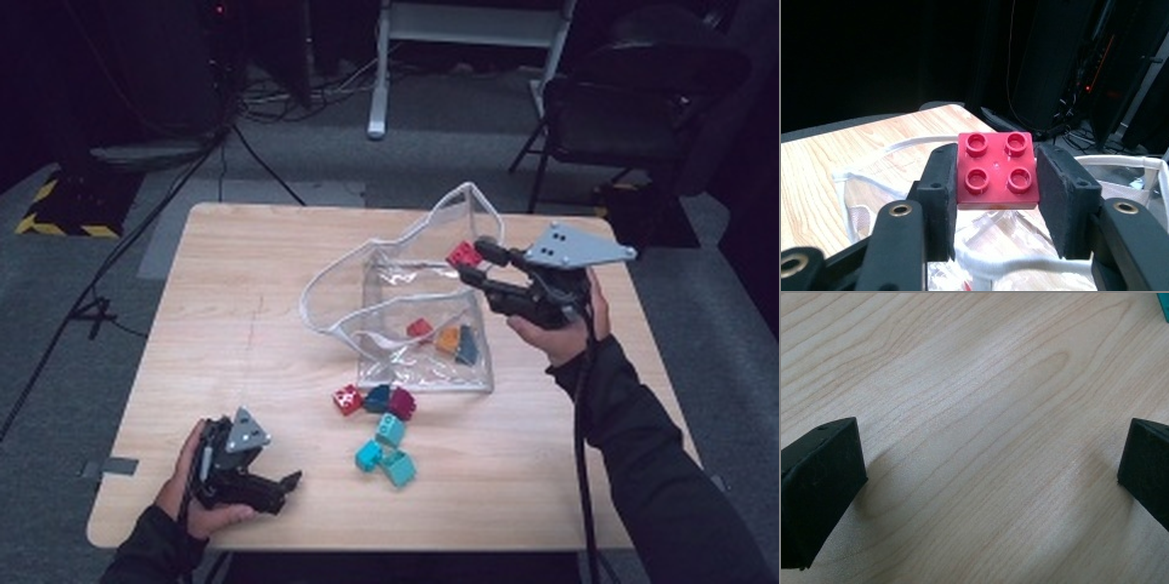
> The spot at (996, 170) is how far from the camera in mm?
105 mm
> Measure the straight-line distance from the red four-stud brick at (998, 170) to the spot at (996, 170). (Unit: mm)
1 mm
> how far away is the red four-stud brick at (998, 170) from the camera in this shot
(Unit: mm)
105 mm
